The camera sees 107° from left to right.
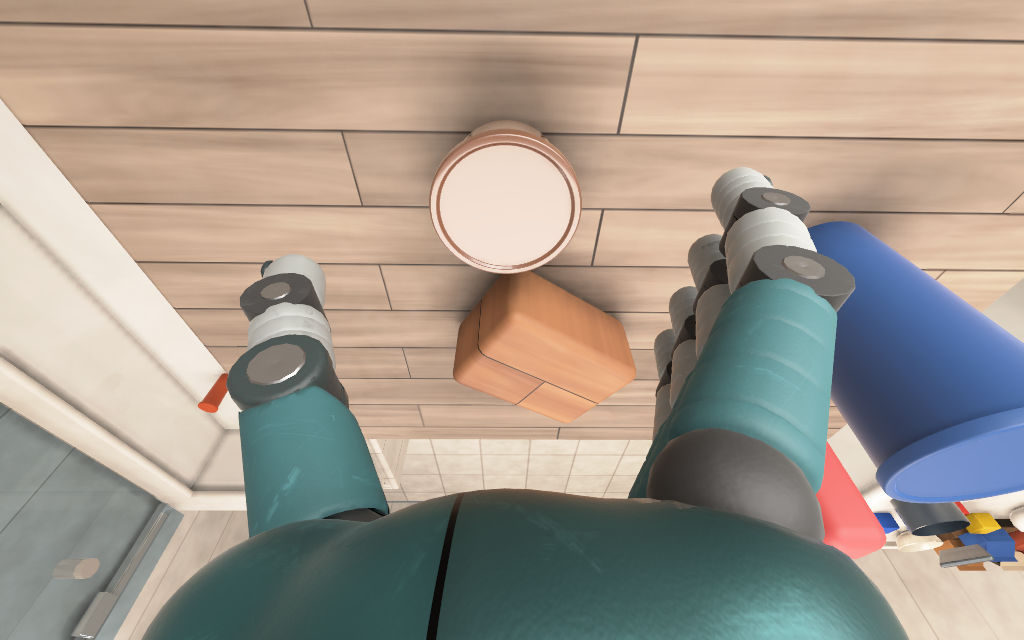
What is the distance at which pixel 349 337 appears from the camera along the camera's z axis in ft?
1.427

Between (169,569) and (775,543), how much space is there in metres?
3.090

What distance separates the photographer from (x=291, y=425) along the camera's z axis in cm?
8.1

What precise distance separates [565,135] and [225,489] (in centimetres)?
254.5

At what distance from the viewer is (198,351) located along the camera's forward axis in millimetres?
1753

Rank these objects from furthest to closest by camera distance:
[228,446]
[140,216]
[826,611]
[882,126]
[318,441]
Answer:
[228,446] → [140,216] → [882,126] → [318,441] → [826,611]

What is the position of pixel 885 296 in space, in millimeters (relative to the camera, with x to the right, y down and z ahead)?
(261, -16, 266)

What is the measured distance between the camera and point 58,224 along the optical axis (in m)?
1.292

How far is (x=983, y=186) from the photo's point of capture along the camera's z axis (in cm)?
31.2

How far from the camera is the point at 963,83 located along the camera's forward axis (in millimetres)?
260

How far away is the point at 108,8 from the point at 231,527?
3.241 metres

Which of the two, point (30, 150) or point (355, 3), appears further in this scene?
point (30, 150)

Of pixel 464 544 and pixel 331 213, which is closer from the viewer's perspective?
pixel 464 544

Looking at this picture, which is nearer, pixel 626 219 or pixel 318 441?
pixel 318 441

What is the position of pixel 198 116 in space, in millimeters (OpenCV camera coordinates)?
(-224, -146, 272)

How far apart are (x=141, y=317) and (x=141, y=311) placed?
0.042 m

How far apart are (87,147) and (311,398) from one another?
36.9 cm

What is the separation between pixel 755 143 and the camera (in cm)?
28.7

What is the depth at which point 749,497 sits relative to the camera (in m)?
0.041

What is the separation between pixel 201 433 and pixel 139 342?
2.048ft

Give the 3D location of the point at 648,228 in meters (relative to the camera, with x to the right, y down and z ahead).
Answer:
(0.121, -0.081, 0.338)

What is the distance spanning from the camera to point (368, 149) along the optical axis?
0.289 meters

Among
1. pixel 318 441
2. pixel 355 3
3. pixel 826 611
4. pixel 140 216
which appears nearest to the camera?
pixel 826 611
